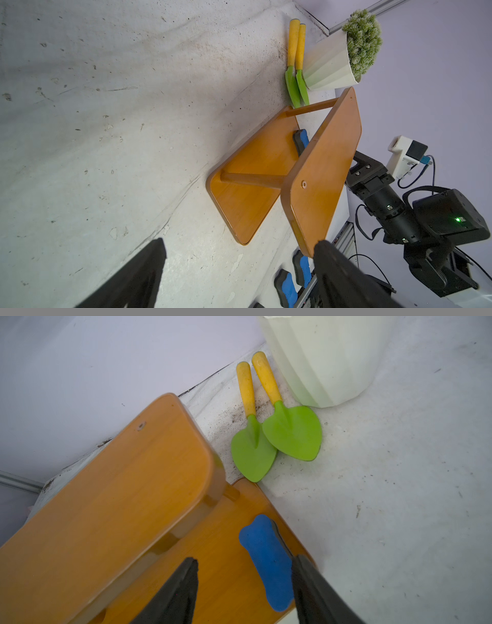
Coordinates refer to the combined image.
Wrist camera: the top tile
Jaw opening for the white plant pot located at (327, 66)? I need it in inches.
The white plant pot located at (327, 66): about 4.4 inches.
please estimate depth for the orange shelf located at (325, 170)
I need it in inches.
Somewhere near 8.5 inches.
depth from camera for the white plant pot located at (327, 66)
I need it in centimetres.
Estimated at 43.9 centimetres.
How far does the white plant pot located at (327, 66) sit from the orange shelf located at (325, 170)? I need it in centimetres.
Best guess: 33.6 centimetres.
